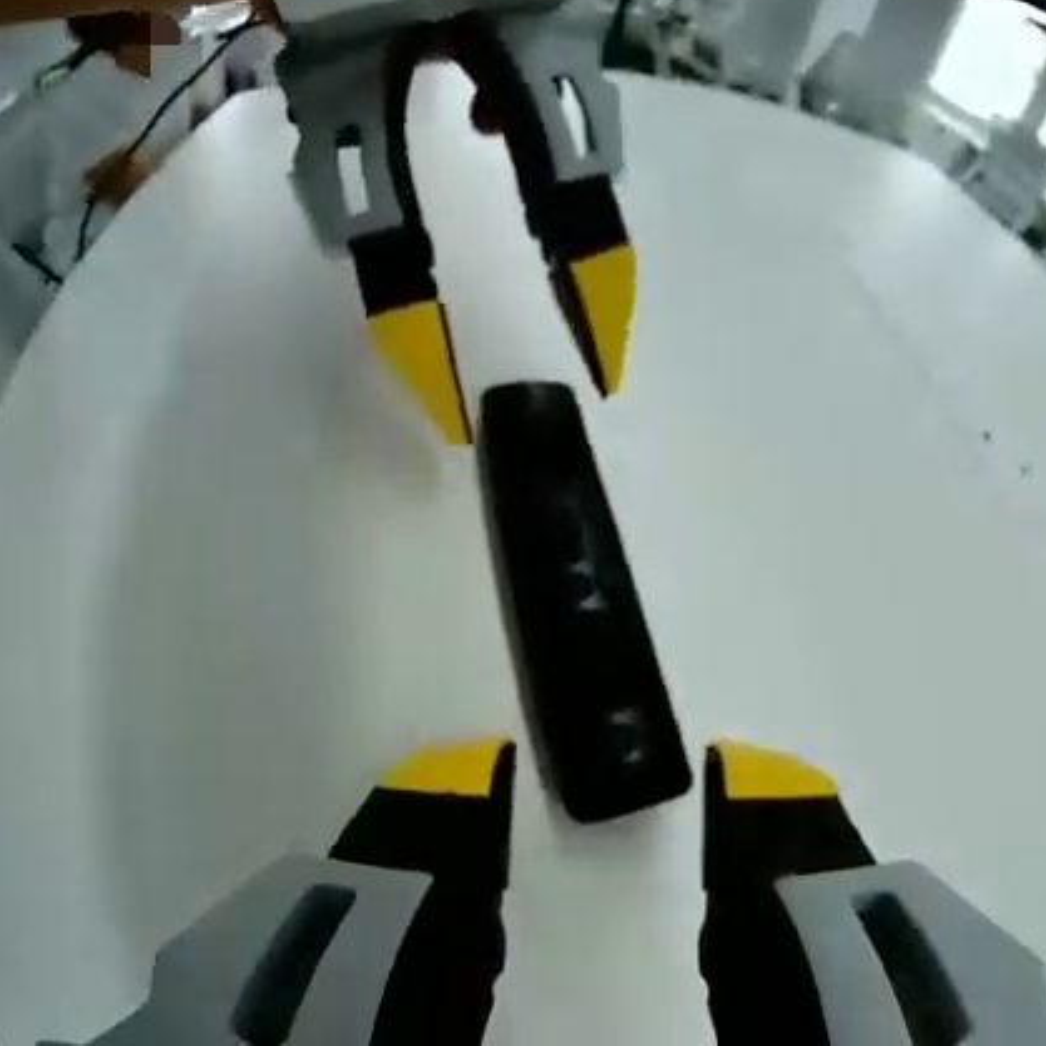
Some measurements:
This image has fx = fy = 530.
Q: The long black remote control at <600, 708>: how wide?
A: About 41 millimeters
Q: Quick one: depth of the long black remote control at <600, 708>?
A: About 141 millimeters
